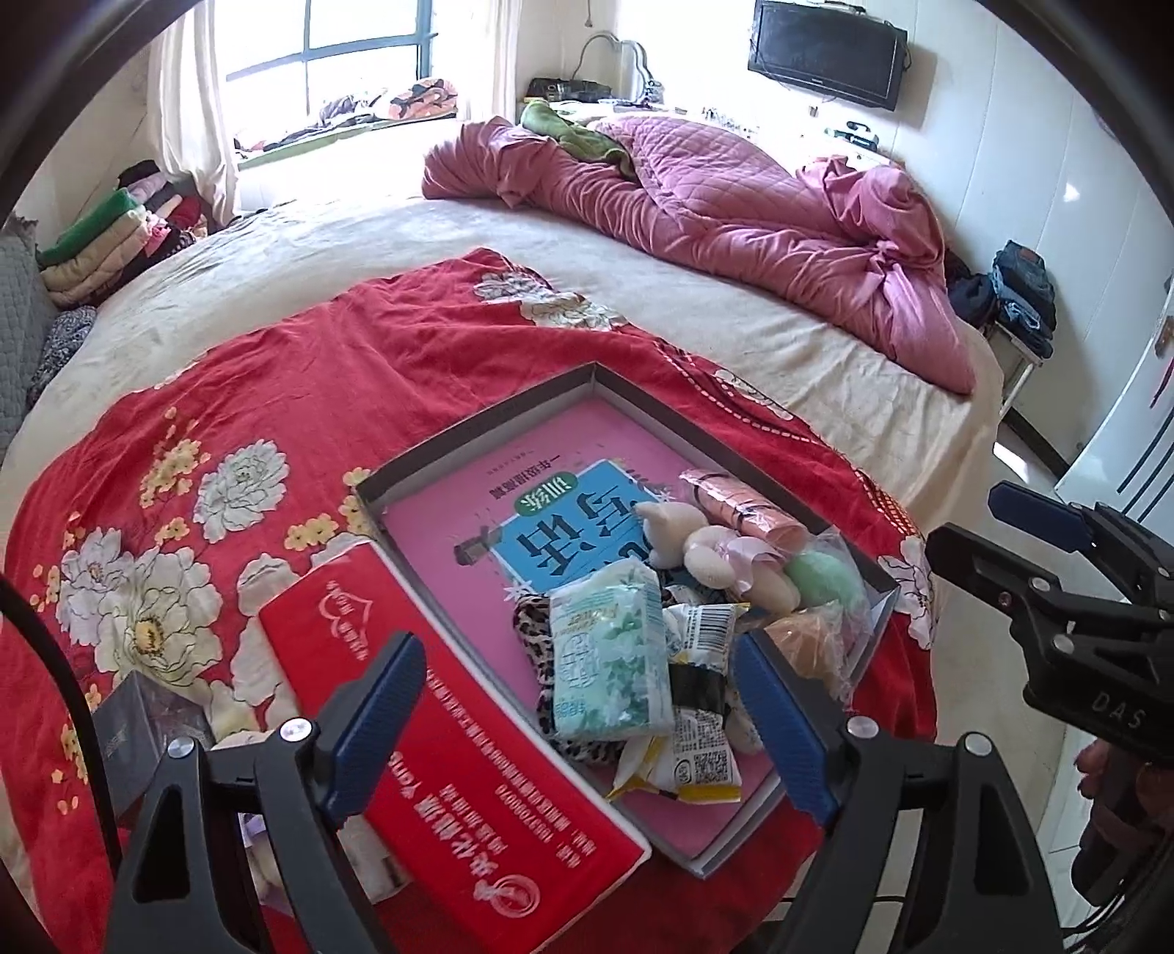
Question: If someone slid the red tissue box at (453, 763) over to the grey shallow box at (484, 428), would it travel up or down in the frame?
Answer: Up.

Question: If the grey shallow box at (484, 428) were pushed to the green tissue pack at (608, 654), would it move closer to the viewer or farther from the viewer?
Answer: Closer.

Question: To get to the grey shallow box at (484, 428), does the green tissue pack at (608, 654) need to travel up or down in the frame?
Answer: Up.

